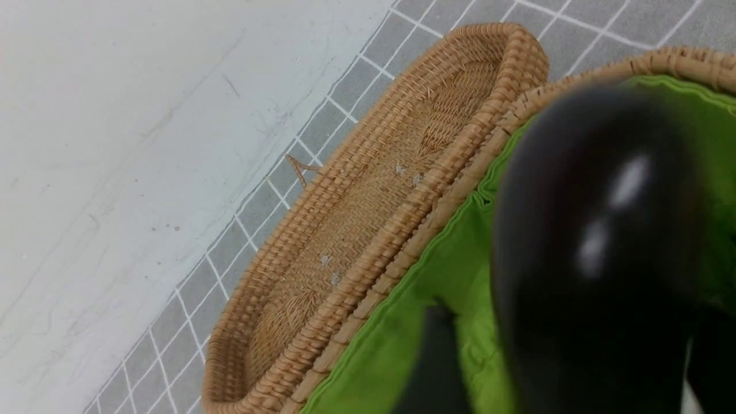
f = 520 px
Along the viewing direction, how far away is the point at [27, 112]? I need it in cm. Leave out the unit. 36.9
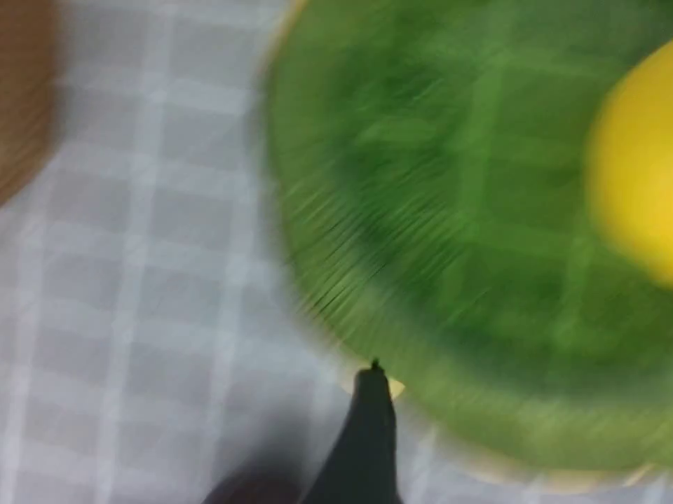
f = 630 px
Along the viewing direction, how far away is the point at [25, 81]? I need it in cm. Leave out the unit. 27.1
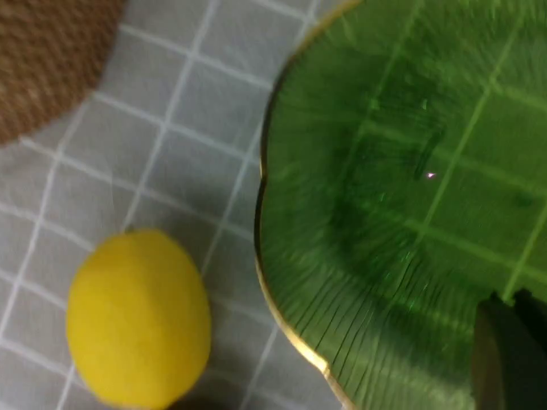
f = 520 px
Along the viewing direction, how far away is the point at [33, 248]? I need it in cm. Leave out the unit. 31.5
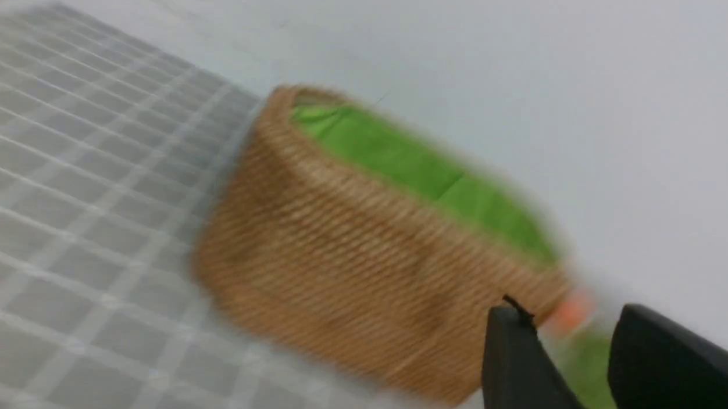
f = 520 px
Along the viewing direction, how far away is the point at [564, 15]? I need it in cm. Leave out the unit. 63.7
